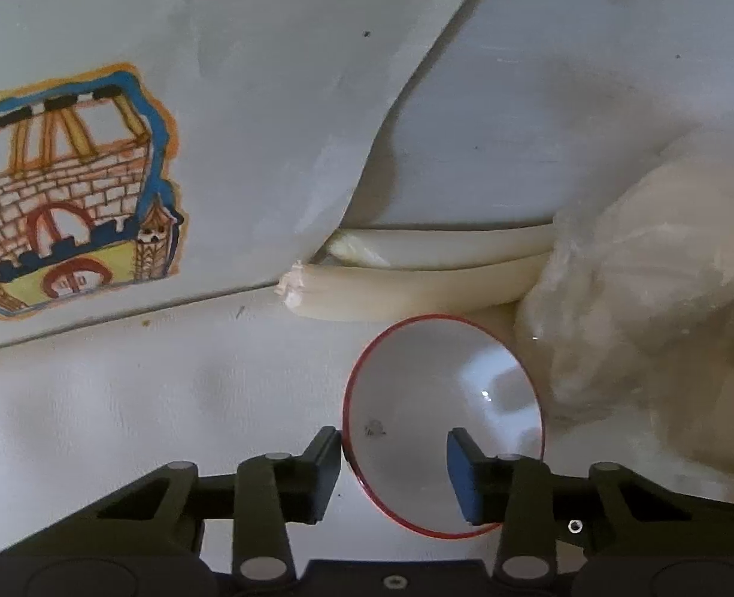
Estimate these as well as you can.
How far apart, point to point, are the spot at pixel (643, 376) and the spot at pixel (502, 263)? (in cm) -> Approx. 9.1 centimetres
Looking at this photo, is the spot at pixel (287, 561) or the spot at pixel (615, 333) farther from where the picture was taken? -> The spot at pixel (615, 333)
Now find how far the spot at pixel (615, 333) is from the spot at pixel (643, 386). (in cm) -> Approx. 4.9 centimetres
